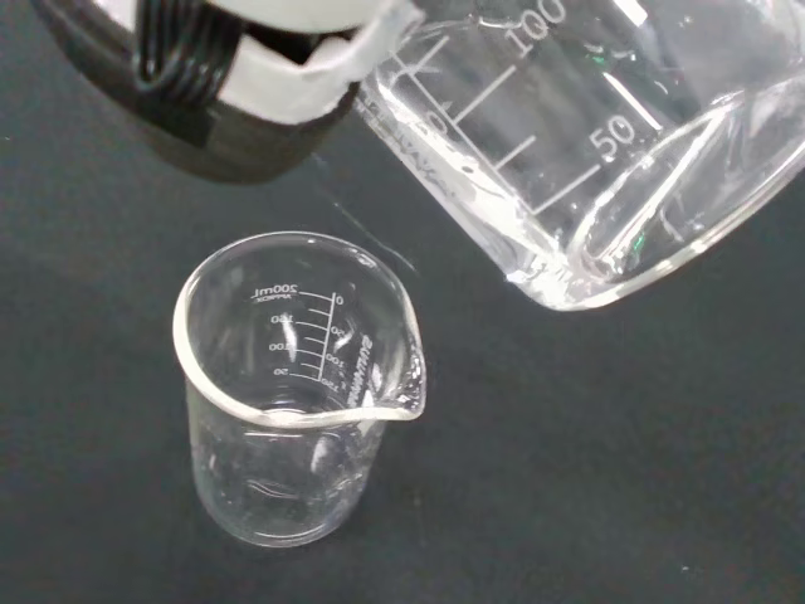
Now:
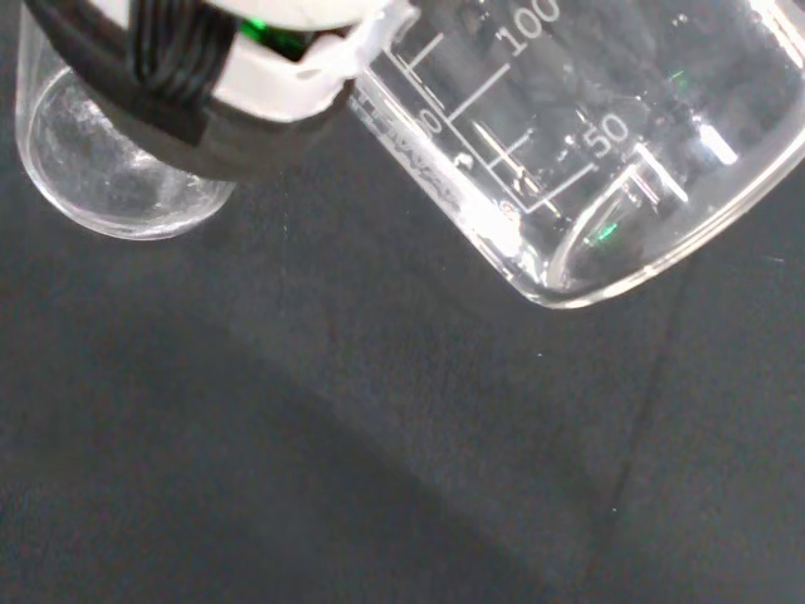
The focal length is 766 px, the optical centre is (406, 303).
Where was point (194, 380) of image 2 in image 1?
out of view
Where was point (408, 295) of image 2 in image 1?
[540, 541]
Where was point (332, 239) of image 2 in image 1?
[460, 504]
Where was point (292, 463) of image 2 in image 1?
out of view
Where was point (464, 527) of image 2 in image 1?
out of view
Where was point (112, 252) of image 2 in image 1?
[280, 563]
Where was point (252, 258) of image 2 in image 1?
[394, 540]
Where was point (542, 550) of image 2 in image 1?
out of view
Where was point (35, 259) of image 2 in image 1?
[223, 585]
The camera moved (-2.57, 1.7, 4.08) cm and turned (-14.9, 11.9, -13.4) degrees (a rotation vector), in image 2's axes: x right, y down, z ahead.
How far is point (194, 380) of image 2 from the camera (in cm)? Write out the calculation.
Same point in image 1: out of view, so can't triangulate
Depth ≈ 22.6 cm
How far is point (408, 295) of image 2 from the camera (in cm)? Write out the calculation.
Same point in image 1: (540, 541)
Lens distortion: small
Corrected for the turn = (540, 541) rotated by (14.9, -11.9, 13.4) degrees = (345, 339)
Parallax in x = 345 - 408 = -63 px
Pixels from centre = 345 - 406 = -61 px
Depth = (focal length · move right - pixels from centre · move ahead) / parallax = (766 · (-2.57) - (-61) · 4.08) / (-63) = (-1968.62 - (-248.88)) / (-63) = -1719.74 / (-63) = 27.3 cm
